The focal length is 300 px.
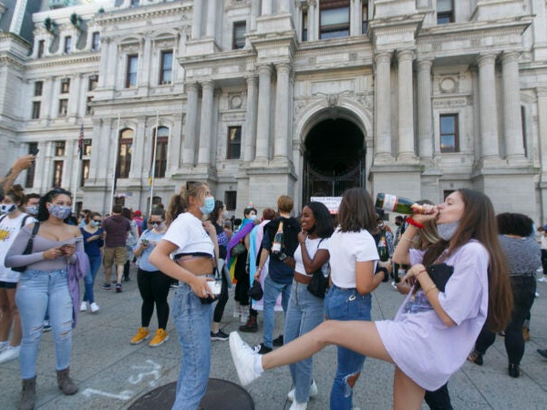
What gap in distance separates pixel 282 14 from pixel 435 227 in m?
18.1

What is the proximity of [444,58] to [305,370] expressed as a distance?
728 inches

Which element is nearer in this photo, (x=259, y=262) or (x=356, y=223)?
(x=356, y=223)

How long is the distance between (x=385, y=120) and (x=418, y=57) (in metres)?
4.37

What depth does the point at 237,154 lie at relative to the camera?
1992 cm

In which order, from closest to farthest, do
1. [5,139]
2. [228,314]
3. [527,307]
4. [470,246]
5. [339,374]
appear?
[470,246] < [339,374] < [527,307] < [228,314] < [5,139]

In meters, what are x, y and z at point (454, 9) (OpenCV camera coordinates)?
(10.76, -11.61, 17.28)

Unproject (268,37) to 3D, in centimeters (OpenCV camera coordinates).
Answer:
(-26, -945, 1679)

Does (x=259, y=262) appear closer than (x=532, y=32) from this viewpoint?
Yes

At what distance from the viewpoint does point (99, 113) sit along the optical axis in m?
24.9

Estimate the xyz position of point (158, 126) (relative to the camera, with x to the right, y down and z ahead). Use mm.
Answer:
(-9044, -6202, 23675)

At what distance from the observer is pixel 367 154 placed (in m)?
16.5

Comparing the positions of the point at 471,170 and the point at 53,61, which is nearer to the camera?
the point at 471,170

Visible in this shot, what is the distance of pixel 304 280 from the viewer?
3.12 m

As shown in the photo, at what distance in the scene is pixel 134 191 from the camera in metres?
23.2

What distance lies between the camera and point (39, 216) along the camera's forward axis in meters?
3.43

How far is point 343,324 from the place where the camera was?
6.57 feet

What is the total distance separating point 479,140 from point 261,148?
38.8ft

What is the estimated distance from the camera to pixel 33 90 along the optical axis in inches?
1278

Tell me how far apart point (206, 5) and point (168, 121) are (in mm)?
8653

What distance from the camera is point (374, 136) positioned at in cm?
1631

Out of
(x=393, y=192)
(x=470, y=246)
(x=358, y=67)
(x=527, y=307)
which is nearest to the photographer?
(x=470, y=246)

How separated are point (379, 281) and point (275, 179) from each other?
13342 millimetres
